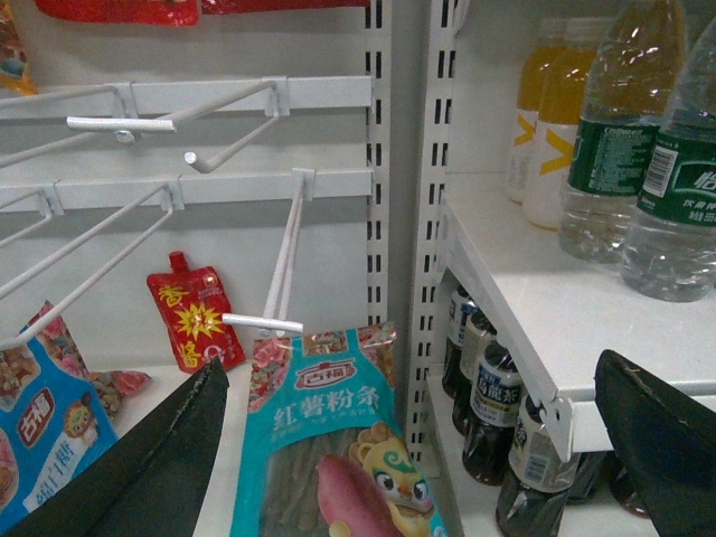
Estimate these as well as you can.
the teal snack bag at (337, 449) fingertip range: 38.1 centimeters
